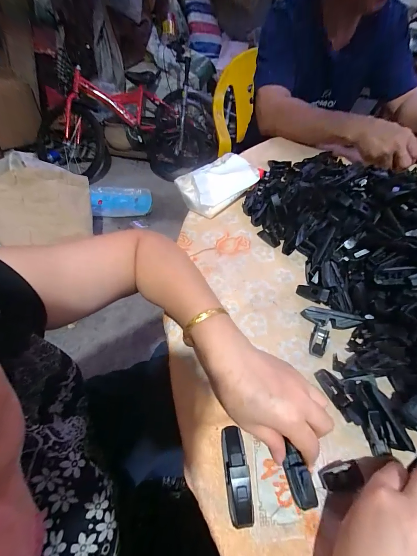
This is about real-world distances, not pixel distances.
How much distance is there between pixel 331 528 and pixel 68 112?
1.954 metres

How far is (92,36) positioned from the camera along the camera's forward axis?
4.401 feet

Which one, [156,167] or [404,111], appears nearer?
[404,111]

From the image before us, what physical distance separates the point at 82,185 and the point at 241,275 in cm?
103.7

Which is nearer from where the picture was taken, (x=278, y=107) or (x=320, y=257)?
(x=320, y=257)

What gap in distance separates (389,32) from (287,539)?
113.4 centimetres

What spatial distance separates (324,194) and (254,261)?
16.2cm

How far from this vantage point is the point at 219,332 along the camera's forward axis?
0.845 ft

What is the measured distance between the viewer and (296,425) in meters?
0.218

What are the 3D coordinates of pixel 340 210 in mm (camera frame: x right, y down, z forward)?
(203, -105, 405)

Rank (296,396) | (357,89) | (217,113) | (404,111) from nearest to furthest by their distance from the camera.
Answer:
(296,396) → (404,111) → (357,89) → (217,113)

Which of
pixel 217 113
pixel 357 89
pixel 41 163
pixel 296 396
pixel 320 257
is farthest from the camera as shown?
pixel 217 113

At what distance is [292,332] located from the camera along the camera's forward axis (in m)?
0.340

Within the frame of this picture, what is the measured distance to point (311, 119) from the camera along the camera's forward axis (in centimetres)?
62.2

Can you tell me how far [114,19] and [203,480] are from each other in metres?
1.844

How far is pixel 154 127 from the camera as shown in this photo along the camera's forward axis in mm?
1571

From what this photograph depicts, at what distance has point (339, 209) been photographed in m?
0.405

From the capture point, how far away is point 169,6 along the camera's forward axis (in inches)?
55.85

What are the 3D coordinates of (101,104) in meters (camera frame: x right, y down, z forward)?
(-0.607, -0.986, 1.489)

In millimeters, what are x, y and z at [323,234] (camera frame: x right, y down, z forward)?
(175, -67, 401)

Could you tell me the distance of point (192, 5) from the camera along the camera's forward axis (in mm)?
1599

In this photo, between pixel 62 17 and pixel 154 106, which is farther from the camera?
pixel 154 106

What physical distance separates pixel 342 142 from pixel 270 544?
27.15 inches
